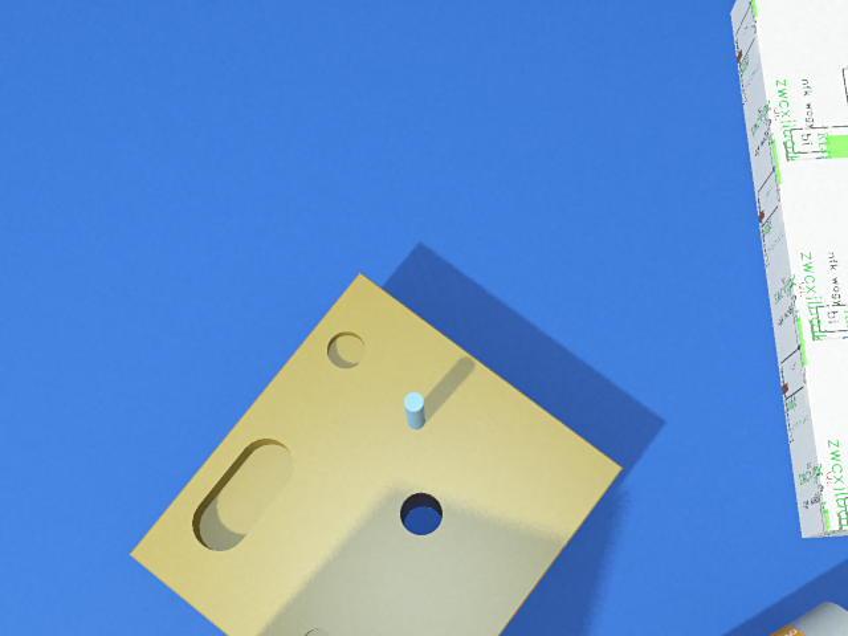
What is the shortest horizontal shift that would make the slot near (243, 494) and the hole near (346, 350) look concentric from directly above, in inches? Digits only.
2
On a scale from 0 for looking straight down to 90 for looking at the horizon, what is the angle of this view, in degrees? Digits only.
15
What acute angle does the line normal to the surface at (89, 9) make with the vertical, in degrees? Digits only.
0
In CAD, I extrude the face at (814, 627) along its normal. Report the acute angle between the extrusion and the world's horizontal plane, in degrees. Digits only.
24
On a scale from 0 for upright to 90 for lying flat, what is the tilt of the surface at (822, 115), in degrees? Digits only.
90
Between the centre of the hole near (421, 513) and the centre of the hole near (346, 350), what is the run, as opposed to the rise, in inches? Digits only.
2
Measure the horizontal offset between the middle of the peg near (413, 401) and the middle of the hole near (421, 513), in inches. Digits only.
1
